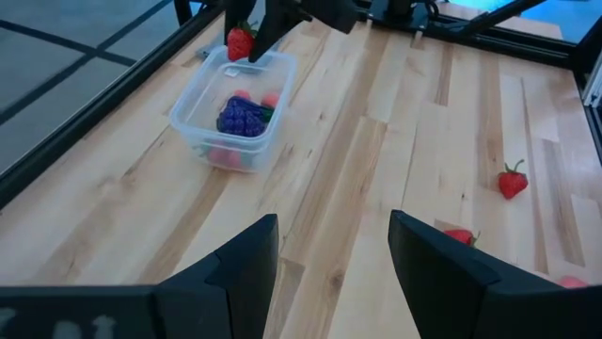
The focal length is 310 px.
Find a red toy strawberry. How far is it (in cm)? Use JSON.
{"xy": [241, 36], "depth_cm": 32.5}
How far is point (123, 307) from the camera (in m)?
0.035
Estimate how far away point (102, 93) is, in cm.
45.8
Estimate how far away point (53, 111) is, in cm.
165.3
